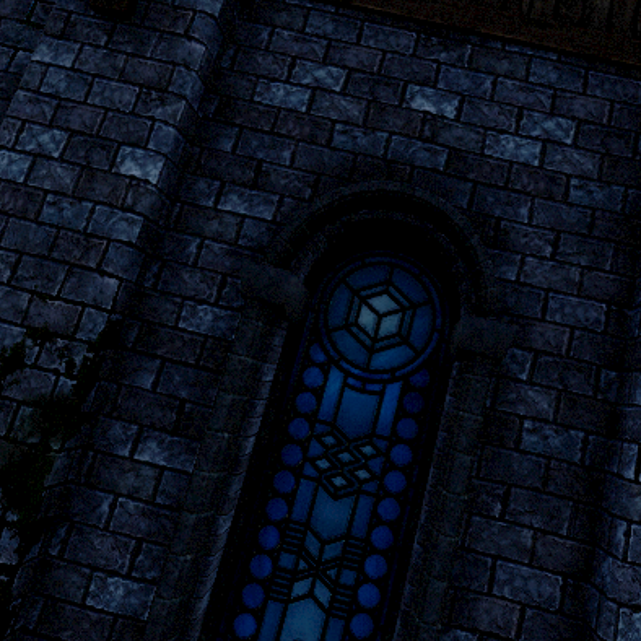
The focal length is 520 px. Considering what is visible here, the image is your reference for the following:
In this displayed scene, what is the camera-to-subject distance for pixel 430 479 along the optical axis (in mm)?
2898

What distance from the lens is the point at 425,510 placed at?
2.84 metres

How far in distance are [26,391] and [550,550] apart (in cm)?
288

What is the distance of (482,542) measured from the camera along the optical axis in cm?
281

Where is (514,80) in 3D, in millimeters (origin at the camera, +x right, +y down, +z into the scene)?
(1260, -1556, 3125)

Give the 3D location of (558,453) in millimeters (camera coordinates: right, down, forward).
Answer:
(1331, 734, 2806)

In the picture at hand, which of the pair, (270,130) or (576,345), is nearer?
(576,345)

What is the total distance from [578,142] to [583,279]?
0.89 m

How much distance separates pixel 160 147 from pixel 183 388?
1.39m

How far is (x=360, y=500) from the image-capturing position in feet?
11.0

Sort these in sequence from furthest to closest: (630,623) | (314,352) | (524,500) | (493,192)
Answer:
1. (314,352)
2. (493,192)
3. (524,500)
4. (630,623)

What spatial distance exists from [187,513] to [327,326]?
4.51 feet

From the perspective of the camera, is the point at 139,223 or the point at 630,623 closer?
the point at 630,623

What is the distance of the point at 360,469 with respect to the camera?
3383 mm

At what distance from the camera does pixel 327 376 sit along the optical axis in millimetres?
3488

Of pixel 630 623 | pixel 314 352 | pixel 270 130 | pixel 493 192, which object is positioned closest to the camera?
pixel 630 623

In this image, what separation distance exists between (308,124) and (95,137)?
1.23 m

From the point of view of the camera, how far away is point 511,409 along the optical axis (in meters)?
2.87

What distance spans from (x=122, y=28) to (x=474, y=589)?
3788 millimetres

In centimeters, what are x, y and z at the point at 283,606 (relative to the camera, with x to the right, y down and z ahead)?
(-19, 171, 334)

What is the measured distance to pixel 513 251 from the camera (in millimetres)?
2985

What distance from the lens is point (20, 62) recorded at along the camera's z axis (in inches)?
142

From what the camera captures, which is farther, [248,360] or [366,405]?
[366,405]
